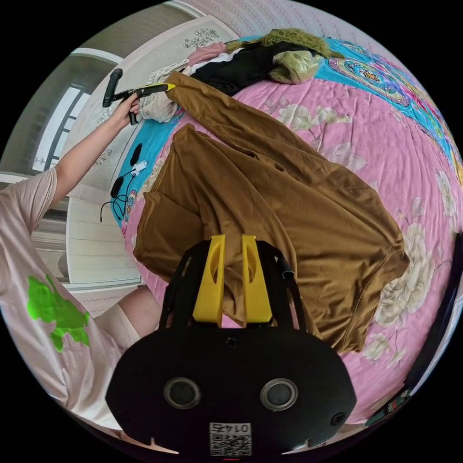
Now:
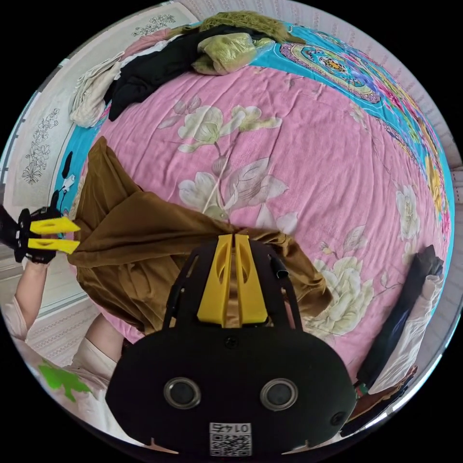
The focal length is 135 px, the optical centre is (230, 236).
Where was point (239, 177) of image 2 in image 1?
[332, 153]
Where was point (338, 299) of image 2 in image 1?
[412, 265]
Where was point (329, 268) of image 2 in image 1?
[404, 233]
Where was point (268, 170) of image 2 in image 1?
[352, 150]
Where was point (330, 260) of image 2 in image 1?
[404, 225]
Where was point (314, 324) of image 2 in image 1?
[395, 294]
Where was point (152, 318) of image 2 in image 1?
[235, 282]
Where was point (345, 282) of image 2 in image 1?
[416, 248]
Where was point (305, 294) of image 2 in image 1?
[390, 255]
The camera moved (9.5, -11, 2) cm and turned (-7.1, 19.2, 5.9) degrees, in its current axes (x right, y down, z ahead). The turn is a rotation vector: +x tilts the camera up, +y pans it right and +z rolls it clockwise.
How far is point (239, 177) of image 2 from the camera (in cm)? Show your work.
In image 1: (332, 153)
Lens distortion: too large to triangulate
Estimated depth ≈ 19.5 cm
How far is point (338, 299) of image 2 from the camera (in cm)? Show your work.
In image 1: (412, 265)
Lens distortion: too large to triangulate
Estimated depth ≈ 18.3 cm
